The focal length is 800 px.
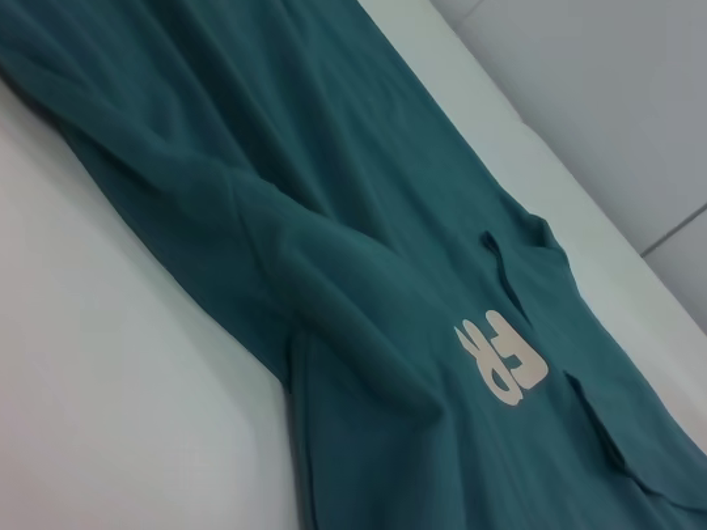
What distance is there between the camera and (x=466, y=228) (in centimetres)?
52.8

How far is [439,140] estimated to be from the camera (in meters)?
0.62

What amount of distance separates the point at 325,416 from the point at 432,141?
1.215ft

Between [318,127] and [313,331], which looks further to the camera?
[318,127]

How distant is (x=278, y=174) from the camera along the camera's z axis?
37.1 centimetres

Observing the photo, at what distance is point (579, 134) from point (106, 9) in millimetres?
722

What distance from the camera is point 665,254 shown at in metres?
0.93

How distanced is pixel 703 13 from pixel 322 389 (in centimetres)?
80.7

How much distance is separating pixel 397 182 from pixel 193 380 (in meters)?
0.27

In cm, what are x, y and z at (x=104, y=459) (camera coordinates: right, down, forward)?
(-6.6, 5.2, 21.0)

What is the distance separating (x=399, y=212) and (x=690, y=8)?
62.2 cm

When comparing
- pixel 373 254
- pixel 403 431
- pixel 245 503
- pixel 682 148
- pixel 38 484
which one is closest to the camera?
pixel 38 484

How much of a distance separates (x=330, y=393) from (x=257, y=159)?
5.43 inches

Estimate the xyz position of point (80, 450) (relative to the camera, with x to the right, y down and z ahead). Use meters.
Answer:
(-0.071, 0.048, 0.207)

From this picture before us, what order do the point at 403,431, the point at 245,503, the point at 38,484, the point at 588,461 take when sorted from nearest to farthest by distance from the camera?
1. the point at 38,484
2. the point at 245,503
3. the point at 403,431
4. the point at 588,461

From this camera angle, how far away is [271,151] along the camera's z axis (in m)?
0.38

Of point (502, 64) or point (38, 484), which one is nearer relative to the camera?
point (38, 484)

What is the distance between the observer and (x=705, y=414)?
66.3 cm

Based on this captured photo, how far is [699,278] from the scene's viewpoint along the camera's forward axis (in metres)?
0.91

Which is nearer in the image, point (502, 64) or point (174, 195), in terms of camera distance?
point (174, 195)

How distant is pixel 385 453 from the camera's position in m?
0.27

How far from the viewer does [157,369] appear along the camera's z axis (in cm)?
24.5

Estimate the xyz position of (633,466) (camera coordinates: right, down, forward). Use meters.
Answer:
(0.148, 0.107, 0.437)
